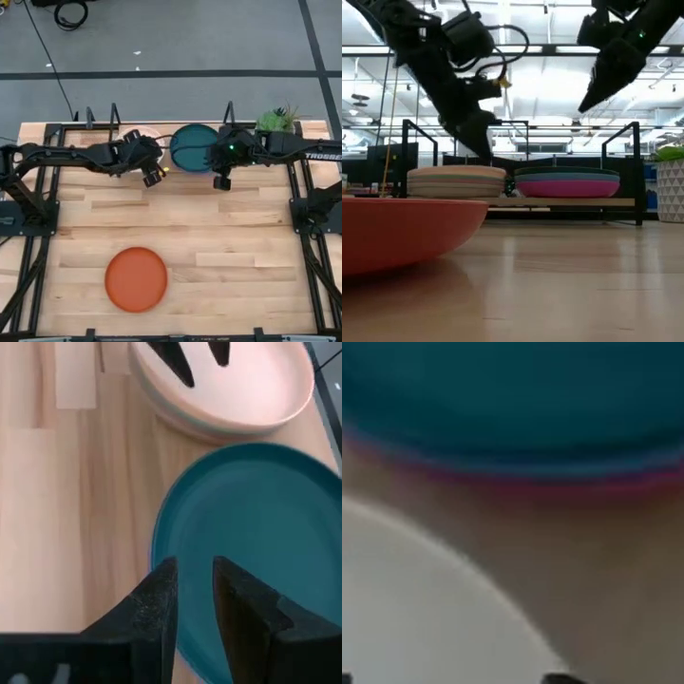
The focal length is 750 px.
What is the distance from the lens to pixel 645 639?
213 mm

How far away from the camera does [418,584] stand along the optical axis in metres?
0.174

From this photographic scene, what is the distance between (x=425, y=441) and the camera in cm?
15.8

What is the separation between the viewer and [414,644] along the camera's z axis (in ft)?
0.569
